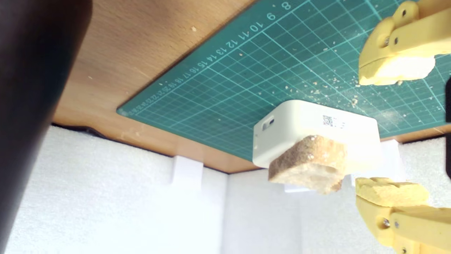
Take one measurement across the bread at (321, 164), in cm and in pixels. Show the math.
Real span ≈ 7.1 cm
Edges: (281, 155), (345, 170)
Span in pixels = √((345 − 281)² + (170 − 155)²) = 66 px
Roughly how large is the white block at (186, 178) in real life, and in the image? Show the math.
Real span ≈ 6.9 cm
Edges: (186, 190), (188, 158)
Span in pixels = √((188 − 186)² + (190 − 158)²) = 32 px
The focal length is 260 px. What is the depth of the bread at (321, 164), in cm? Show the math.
Depth = focal length × real span ÷ span in pixels = 260 × 7.1 ÷ 66 = 28.0 cm
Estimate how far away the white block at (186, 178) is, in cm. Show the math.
Depth = focal length × real span ÷ span in pixels = 260 × 6.9 ÷ 32 = 56.1 cm
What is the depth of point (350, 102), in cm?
31.4
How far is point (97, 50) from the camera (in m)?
0.278
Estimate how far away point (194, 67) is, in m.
0.281
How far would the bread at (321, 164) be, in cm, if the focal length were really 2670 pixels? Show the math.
Depth = focal length × real span ÷ span in pixels = 2670 × 7.1 ÷ 66 = 287.2 cm
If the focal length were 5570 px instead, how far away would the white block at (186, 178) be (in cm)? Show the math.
Depth = focal length × real span ÷ span in pixels = 5570 × 6.9 ÷ 32 = 1201.0 cm
